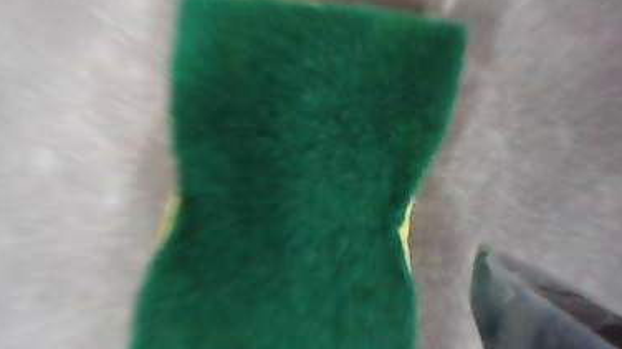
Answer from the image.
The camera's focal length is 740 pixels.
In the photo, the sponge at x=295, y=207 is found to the right of the gripper.
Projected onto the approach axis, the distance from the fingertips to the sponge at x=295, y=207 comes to 37 mm.
